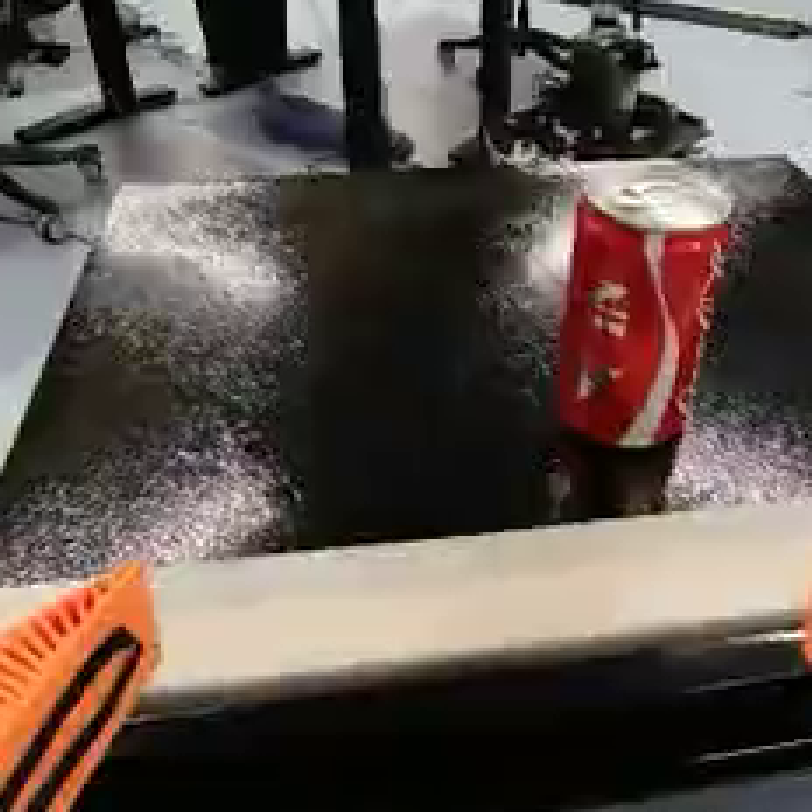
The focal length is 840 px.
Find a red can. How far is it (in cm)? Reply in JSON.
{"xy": [645, 232], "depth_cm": 28.5}
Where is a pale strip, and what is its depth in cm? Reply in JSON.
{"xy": [302, 617], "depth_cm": 27.4}
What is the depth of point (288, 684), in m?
0.256
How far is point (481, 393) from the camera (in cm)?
37.5
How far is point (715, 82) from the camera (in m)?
3.360
